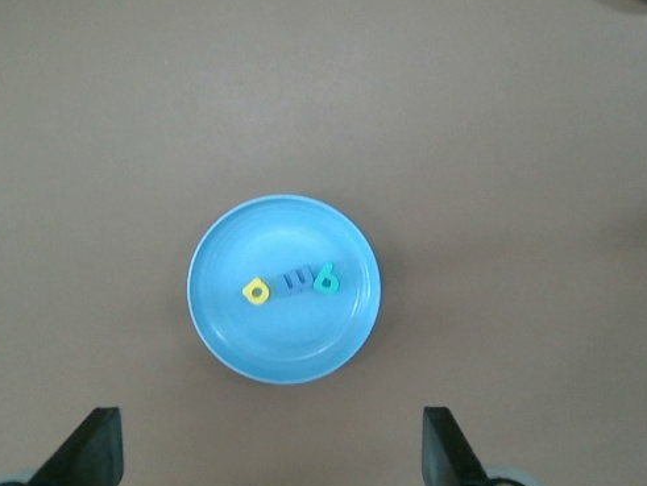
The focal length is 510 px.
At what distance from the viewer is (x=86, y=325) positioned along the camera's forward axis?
545mm

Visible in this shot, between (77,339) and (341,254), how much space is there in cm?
30.1

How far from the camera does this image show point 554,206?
55.4 cm

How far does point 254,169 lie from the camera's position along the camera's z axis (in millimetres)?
532

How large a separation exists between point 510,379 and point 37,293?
0.525 m

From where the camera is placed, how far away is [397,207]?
1.788 ft

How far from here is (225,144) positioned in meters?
0.527

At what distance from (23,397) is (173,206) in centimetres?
27.0

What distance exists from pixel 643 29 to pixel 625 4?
33 mm

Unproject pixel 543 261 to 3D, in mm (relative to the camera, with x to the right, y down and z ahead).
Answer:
(238, 20, 561)

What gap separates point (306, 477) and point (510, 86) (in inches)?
18.93

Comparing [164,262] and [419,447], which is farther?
[419,447]

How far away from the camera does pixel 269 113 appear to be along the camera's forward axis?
525 millimetres

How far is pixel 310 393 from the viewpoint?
0.567 meters

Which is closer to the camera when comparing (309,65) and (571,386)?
(309,65)

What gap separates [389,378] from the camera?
0.570m

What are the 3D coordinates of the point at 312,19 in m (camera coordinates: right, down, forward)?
(-0.011, -0.230, 0.514)

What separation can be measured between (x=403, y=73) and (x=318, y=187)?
0.148 meters

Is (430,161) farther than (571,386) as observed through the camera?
No

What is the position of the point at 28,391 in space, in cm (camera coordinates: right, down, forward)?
(-32.4, 16.3, 55.1)

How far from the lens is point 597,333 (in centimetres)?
57.5
